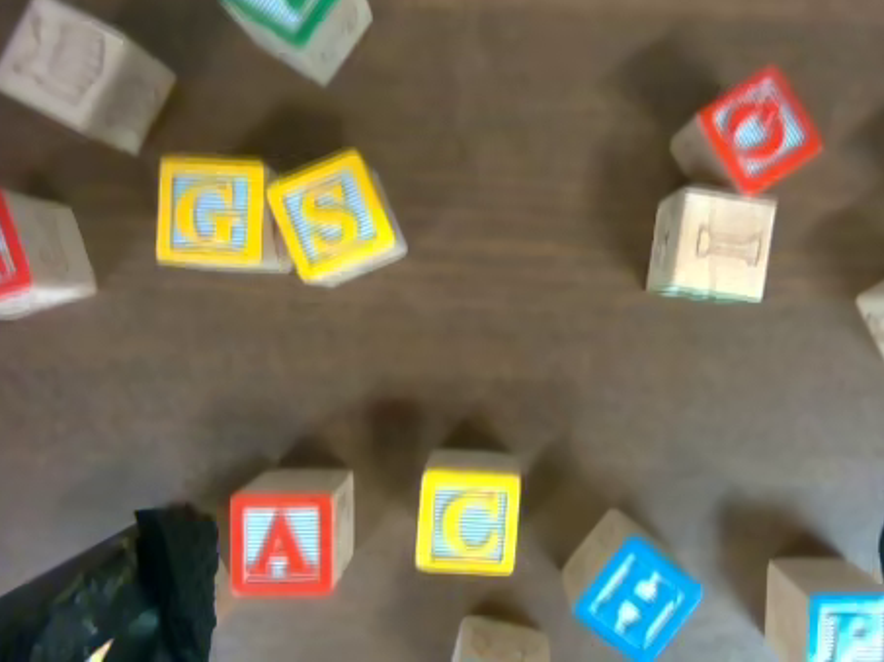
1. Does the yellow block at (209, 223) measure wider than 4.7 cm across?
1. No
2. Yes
1
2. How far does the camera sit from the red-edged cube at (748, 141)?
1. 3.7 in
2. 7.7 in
2
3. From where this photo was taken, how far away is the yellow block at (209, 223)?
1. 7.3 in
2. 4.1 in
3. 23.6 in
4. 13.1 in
1
